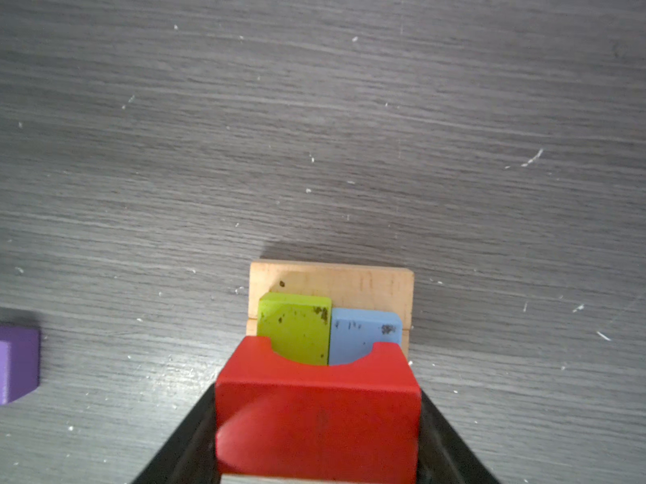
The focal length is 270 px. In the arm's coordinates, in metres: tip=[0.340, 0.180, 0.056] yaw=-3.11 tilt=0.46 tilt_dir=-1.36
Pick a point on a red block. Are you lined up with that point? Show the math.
Red block: at (317, 419)
Going straight down, the gripper lands at: (324, 397)
Gap right in the picture ≈ -0.001 m
Gap up in the picture ≈ 0.004 m
Picture right, in the arm's axes = (cos(yaw), sin(yaw)) = (cos(-3.11), sin(-3.11)) = (-1.000, -0.032)
Picture up, in the arm's axes = (-sin(yaw), cos(yaw)) = (0.032, -1.000)
Move = gap right * picture right + gap up * picture up = -0.001 * (-1.000, -0.032) + 0.004 * (0.032, -1.000) = (0.001, -0.004) m
Target = tip + move = (0.340, 0.180) + (0.001, -0.004) = (0.341, 0.176) m
Distance to move = sqrt(0.001^2 + (-0.004)^2) = 0.004 m
Lined up (within 0.02 m)? 0.004 < 0.02, so yes
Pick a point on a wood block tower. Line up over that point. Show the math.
Wood block tower: at (332, 278)
Going straight down, the gripper lands at: (324, 397)
Gap right in the picture ≈ 0.001 m
Gap up in the picture ≈ 0.036 m
Picture right, in the arm's axes = (cos(yaw), sin(yaw)) = (cos(-3.11), sin(-3.11)) = (-1.000, -0.032)
Picture up, in the arm's axes = (-sin(yaw), cos(yaw)) = (0.032, -1.000)
Move = gap right * picture right + gap up * picture up = 0.001 * (-1.000, -0.032) + 0.036 * (0.032, -1.000) = (0.000, -0.036) m
Target = tip + move = (0.340, 0.180) + (0.000, -0.036) = (0.340, 0.144) m
Distance to move = sqrt(0.000^2 + (-0.036)^2) = 0.036 m
Lined up before the move (within 0.02 m)? 0.036 >= 0.02, so no
